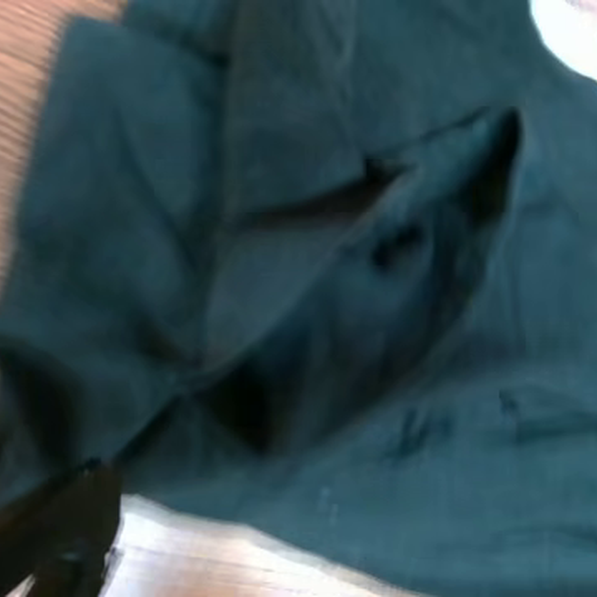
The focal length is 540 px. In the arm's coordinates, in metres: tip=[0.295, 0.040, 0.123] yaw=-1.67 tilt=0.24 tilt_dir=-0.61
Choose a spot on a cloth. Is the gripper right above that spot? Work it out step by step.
Cloth: pixel (387, 305)
Spot straight below the gripper: (328, 307)
Offset right in the image ≈ 0.024 m
Offset up in the image ≈ 0.000 m
Image right, in the arm's axes = (cos(yaw), sin(yaw)) = (cos(-1.67), sin(-1.67)) = (-0.099, -0.995)
Image up, in the arm's axes = (-sin(yaw), cos(yaw)) = (0.995, -0.099)
Move = offset right * image right + offset up * image up = 0.024 * (-0.099, -0.995) + 0.000 * (0.995, -0.099) = (-0.002, -0.024) m
New position = tip + move = (0.295, 0.040) + (-0.002, -0.024) = (0.293, 0.016) m
Distance to move = sqrt((-0.002)^2 + (-0.024)^2) = 0.024 m
Lined up (within 0.02 m)? 0.024 >= 0.02, so no
